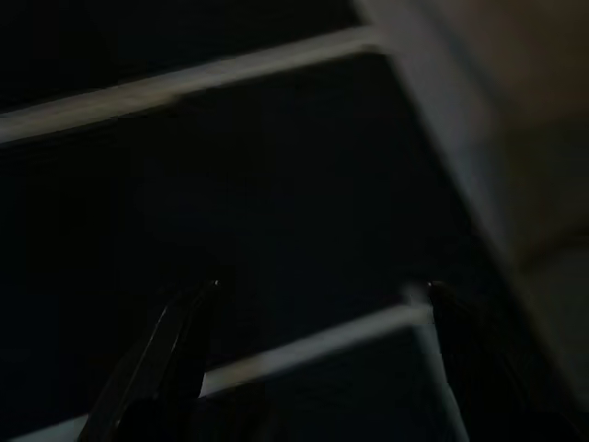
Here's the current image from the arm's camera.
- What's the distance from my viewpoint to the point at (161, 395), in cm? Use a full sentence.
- Seen from the camera, the point at (161, 395) lies at a depth of 6.8 centimetres.
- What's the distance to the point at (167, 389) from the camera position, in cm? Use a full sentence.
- In camera coordinates, the point at (167, 389) has a depth of 7.0 centimetres.
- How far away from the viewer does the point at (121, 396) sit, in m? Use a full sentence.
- The depth of the point at (121, 396) is 0.065 metres.
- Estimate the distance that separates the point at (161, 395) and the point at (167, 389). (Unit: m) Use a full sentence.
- The real-world distance between the point at (161, 395) and the point at (167, 389) is approximately 0.003 metres.
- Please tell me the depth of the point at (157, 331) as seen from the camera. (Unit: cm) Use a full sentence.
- From the viewpoint of this photo, the point at (157, 331) is 7.7 centimetres away.
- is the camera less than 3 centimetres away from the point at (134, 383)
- no
